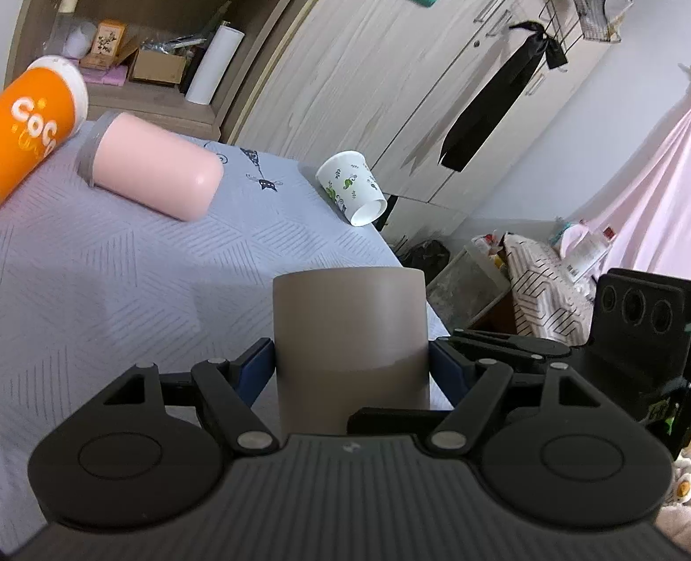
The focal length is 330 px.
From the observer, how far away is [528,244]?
69.2 cm

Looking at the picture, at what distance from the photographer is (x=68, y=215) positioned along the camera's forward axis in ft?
0.577

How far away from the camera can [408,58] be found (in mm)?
589

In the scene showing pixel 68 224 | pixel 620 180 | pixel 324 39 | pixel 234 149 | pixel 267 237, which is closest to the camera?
pixel 68 224

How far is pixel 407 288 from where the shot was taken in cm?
12.3

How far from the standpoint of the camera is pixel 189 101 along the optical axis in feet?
1.865

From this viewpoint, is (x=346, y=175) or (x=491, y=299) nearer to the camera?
(x=346, y=175)

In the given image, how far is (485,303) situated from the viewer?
0.993 metres

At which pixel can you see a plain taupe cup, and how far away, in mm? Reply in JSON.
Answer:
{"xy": [351, 335], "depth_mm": 115}

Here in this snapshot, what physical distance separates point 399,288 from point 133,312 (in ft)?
0.525

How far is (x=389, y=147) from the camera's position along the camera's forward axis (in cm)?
80.4

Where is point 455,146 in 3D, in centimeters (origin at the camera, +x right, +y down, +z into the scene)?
(28.1, -34.1, 76.0)

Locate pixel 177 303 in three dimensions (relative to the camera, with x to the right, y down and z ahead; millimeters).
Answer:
(-111, 16, 198)

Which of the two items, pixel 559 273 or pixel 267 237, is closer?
pixel 267 237

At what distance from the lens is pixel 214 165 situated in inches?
9.11

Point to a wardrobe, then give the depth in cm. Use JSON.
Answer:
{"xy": [390, 83], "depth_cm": 63.0}

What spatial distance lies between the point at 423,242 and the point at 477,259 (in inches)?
15.67

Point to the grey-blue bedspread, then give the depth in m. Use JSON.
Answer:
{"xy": [124, 269], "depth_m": 0.186}

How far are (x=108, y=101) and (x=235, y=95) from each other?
0.264m
